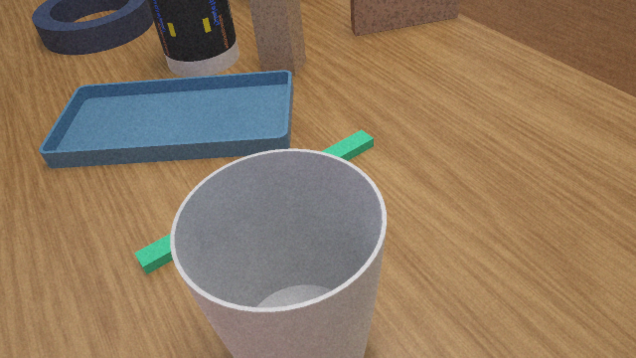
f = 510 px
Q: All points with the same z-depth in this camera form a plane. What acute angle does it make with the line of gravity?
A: 43 degrees.
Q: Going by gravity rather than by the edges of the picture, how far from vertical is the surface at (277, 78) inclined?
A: 1 degree.
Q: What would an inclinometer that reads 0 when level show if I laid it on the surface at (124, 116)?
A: 0 degrees.
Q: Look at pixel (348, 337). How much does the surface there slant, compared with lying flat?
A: 84 degrees.
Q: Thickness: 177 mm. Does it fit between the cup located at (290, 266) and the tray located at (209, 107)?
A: No.
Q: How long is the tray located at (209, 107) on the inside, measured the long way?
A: 164 mm.
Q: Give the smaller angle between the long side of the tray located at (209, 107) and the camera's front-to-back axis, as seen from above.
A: 85 degrees.
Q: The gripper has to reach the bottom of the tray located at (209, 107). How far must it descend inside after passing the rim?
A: 11 mm.
